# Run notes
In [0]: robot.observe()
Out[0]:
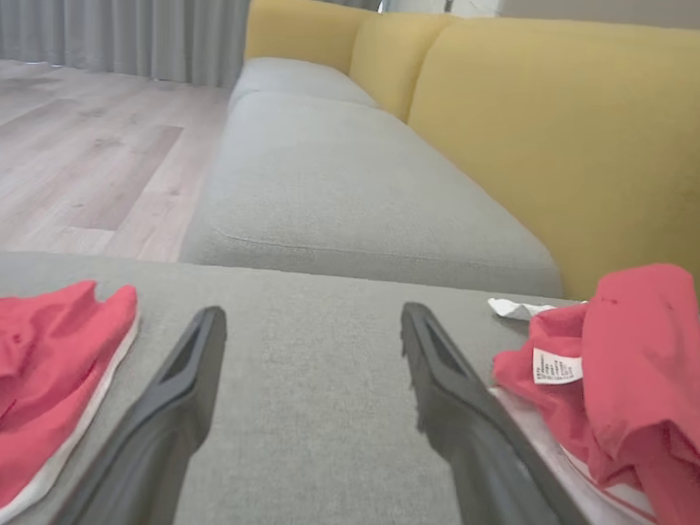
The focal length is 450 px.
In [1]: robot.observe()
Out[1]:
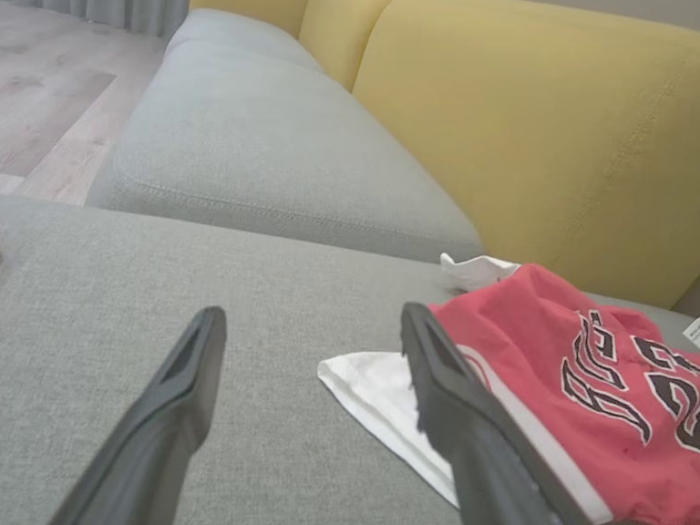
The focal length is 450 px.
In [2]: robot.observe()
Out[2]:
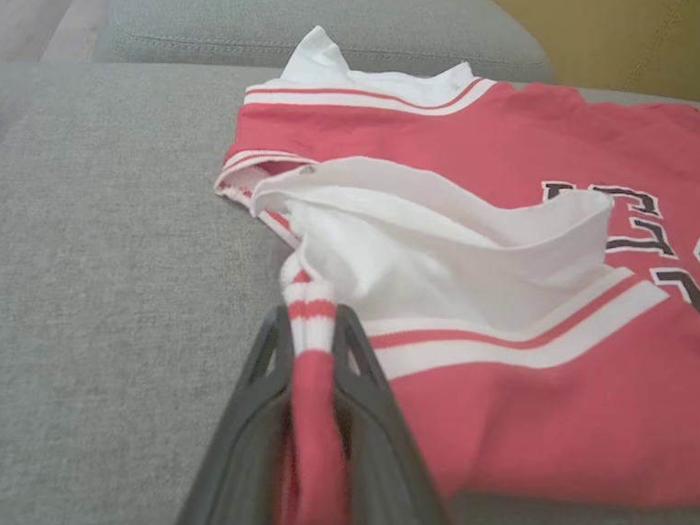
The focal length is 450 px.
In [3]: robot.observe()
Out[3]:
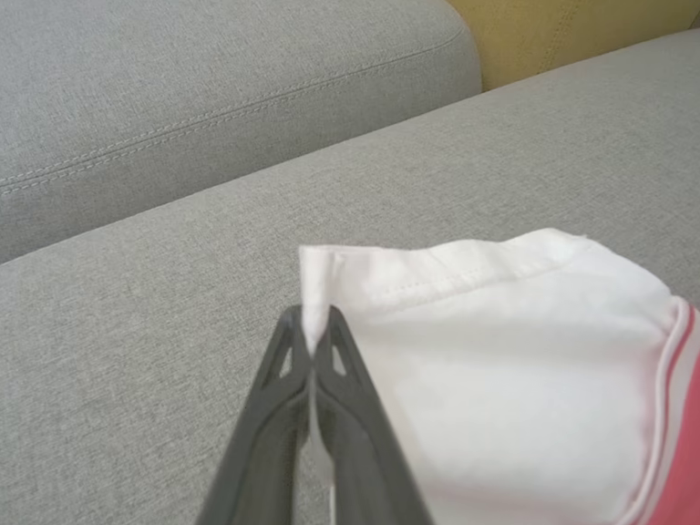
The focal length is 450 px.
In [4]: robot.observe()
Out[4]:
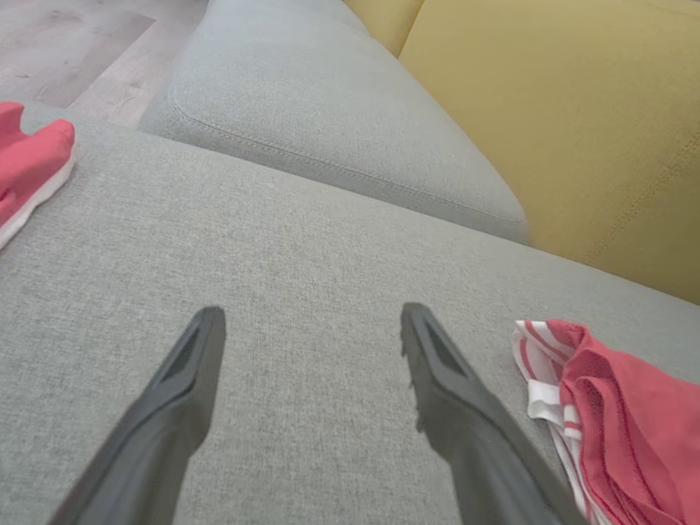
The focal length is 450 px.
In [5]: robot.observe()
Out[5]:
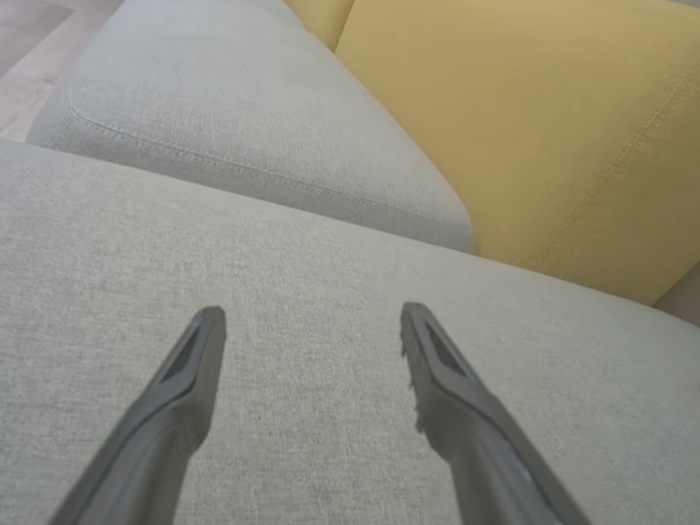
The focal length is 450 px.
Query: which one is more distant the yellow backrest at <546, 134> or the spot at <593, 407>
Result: the yellow backrest at <546, 134>
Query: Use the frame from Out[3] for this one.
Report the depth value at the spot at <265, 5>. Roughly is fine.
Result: roughly 0.4 m
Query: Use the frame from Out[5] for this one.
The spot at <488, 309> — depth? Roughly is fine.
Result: roughly 0.3 m
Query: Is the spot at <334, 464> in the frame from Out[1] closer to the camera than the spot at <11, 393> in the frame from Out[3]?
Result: no
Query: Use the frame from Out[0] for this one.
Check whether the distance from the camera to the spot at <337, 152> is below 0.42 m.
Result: no
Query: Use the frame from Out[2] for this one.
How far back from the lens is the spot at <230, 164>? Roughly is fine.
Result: roughly 0.2 m
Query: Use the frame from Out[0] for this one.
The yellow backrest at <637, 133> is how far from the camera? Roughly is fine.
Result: roughly 0.7 m
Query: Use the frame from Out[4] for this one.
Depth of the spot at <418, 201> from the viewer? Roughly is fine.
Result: roughly 0.6 m
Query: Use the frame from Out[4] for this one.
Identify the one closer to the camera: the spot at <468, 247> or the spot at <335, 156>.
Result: the spot at <468, 247>
